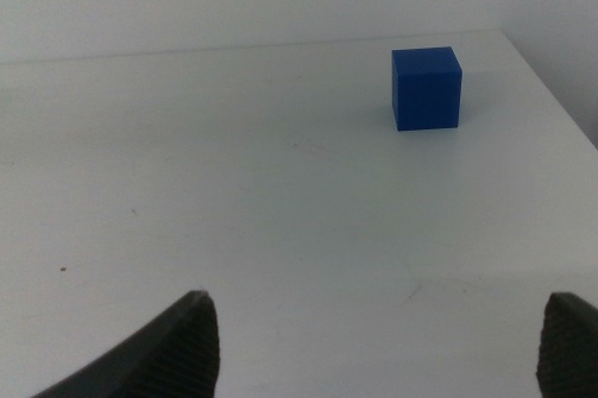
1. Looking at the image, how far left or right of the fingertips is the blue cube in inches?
Relative to the jaws, the side-to-side position of the blue cube is 2.1 in right.
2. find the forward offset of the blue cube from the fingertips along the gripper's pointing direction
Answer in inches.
The axial distance from the jaws to the blue cube is 12.9 in.
